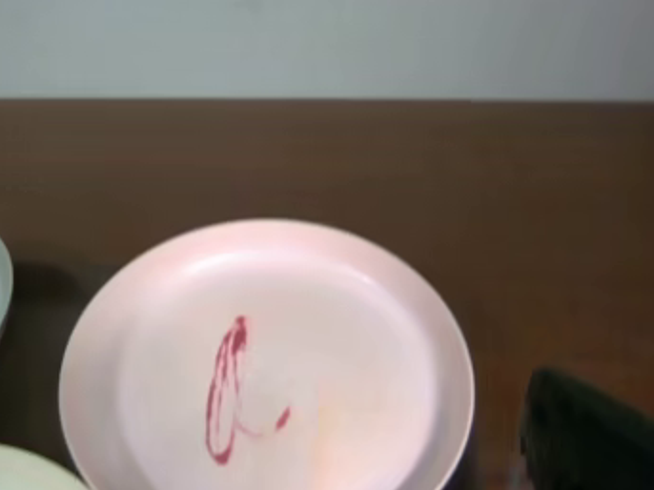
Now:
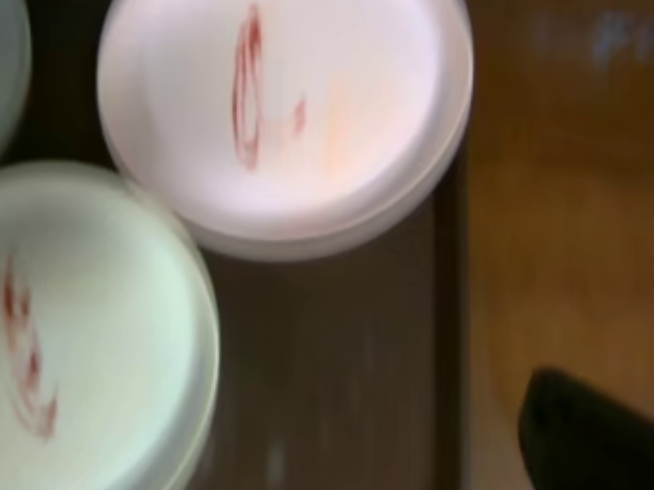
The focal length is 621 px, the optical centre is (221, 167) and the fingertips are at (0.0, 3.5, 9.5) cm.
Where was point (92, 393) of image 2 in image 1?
out of view
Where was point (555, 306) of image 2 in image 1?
out of view
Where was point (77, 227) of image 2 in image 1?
out of view
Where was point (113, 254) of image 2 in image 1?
out of view
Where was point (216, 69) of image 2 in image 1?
[194, 372]
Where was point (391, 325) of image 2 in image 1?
out of view
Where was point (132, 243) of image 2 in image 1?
out of view
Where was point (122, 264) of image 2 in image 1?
out of view
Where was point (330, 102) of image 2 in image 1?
[320, 411]
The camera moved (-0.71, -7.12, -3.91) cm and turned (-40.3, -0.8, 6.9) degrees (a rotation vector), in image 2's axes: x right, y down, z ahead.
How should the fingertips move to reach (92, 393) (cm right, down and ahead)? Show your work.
Same point in image 1: out of view, so can't triangulate
Estimated depth ~ 29.8 cm
Right of the camera = (x - centre x) * depth / focal length = (92 - 221) * 29.8 / 621 = -6.2 cm
Down from the camera = (y - centre y) * depth / focal length = (393 - 167) * 29.8 / 621 = 10.8 cm
From the fingertips = (right, down, depth) - fingertips = (-6.2, 10.8, 29.8) - (0.0, 3.5, 9.5) = (-6.2, 7.3, 20.3) cm
Would the fingertips close on that exact spot? no
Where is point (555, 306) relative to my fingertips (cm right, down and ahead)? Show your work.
Same point in image 1: out of view, so can't triangulate
Estimated depth ~ 28.4 cm
Right of the camera = (x - centre x) * depth / focal length = (555 - 221) * 28.4 / 621 = 15.3 cm
Down from the camera = (y - centre y) * depth / focal length = (306 - 167) * 28.4 / 621 = 6.4 cm
From the fingertips = (right, down, depth) - fingertips = (15.3, 6.4, 28.4) - (0.0, 3.5, 9.5) = (15.3, 2.9, 18.9) cm
Would the fingertips close on that exact spot? no
